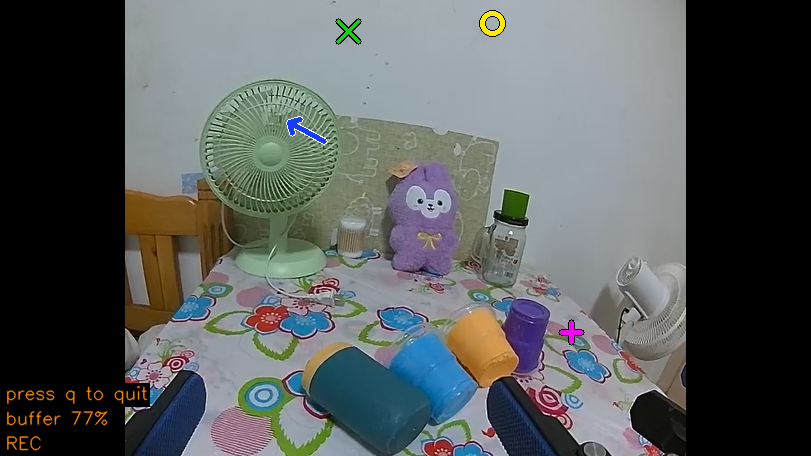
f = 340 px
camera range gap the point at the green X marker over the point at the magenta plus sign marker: 103 mm
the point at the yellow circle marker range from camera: 663 mm
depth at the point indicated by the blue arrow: 459 mm
